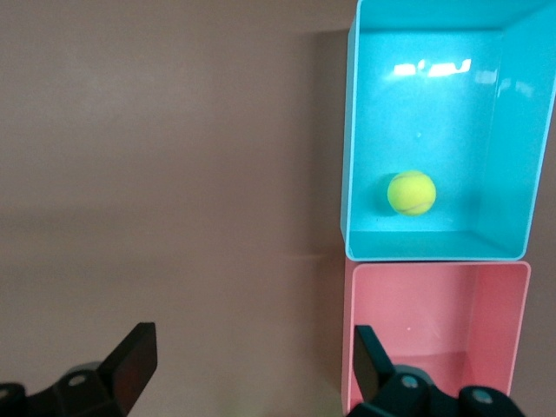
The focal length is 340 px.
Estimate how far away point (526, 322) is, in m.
0.579
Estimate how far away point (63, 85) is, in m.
0.490
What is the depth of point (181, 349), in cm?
59.4
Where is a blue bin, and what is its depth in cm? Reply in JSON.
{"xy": [450, 86], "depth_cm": 49.1}
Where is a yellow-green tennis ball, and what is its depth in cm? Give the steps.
Position in the image: (412, 190)
Opposite edges: (387, 193), (435, 193)
Size in the image = 435 - 387 = 48 px
Physical size ≈ 6.5 cm
Depth = focal length * physical size / size in the image = 340 * 6.5 / 48 = 46.0 cm
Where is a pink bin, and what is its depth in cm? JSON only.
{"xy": [445, 319], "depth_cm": 57.5}
